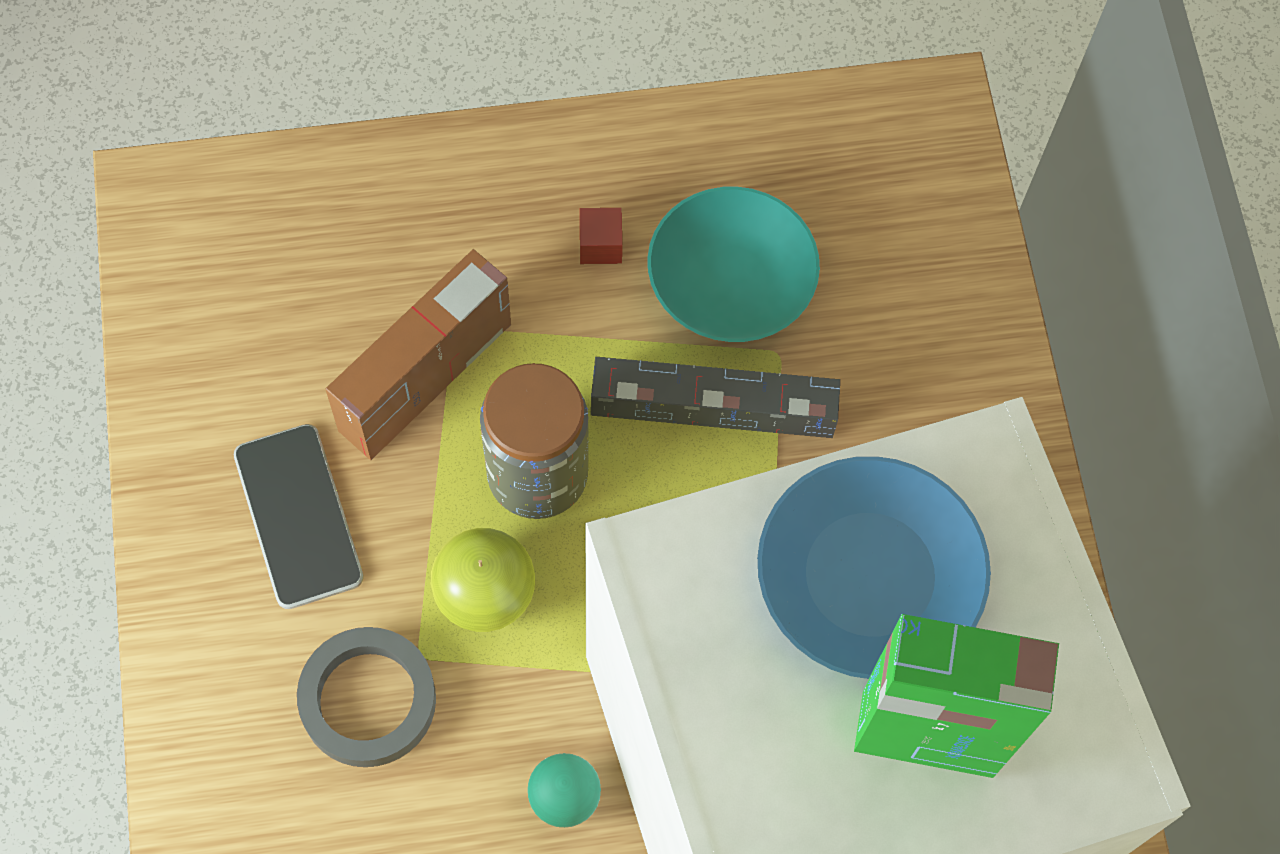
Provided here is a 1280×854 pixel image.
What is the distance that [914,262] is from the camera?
1.799 m

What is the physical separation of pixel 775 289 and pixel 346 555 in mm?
432

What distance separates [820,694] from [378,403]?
49.7 cm

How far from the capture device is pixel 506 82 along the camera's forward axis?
2903 millimetres

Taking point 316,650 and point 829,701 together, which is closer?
point 829,701

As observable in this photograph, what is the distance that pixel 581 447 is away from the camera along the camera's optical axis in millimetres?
1605

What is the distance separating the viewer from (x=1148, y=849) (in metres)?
1.617

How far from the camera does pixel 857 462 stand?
4.429 ft

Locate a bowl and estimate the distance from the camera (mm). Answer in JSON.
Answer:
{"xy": [733, 264], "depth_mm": 1790}

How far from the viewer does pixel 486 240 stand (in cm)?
179.7

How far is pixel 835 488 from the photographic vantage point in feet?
4.431

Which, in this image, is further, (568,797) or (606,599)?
(568,797)

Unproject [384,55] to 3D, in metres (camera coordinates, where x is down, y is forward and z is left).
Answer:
(-0.524, 2.915, 0.361)

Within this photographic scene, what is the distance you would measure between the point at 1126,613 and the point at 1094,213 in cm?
39.2

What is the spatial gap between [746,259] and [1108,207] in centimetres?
37.0

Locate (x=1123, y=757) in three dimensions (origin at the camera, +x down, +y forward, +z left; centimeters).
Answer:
(20.9, 130.4, -30.5)

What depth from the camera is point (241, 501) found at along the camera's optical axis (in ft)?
5.590

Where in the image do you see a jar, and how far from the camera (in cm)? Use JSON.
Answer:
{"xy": [535, 440], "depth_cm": 157.4}

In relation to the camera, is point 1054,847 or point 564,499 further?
point 564,499
